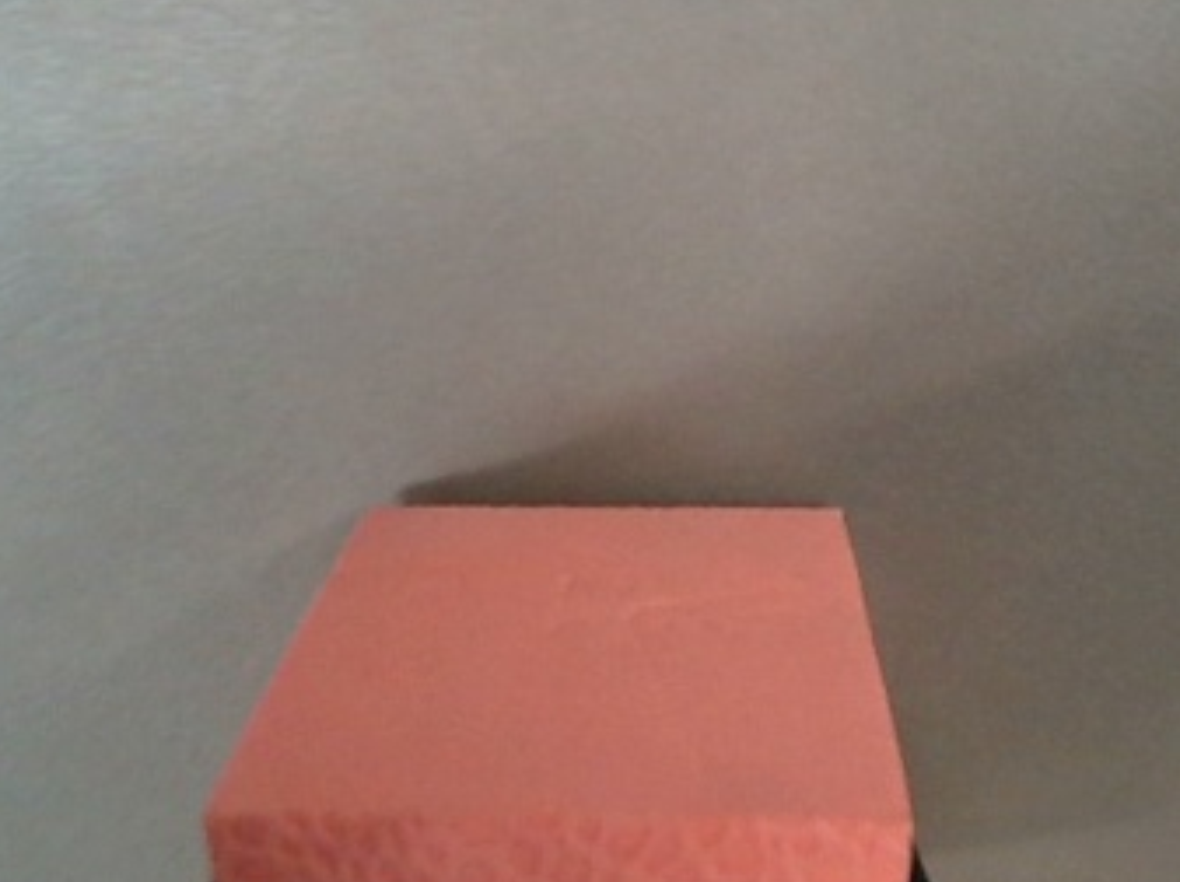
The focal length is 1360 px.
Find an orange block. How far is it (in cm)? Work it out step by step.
Location: (558, 820)
Edge pixels: (215, 857), (908, 857)
Size in the image = 908 − 215 = 693 px
Physical size ≈ 5.9 cm
Distance = focal length × physical size ÷ size in the image = 1360 × 5.9 ÷ 693 = 11.6 cm
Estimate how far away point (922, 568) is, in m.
0.176
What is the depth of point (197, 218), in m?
0.163
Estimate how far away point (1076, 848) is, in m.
0.191
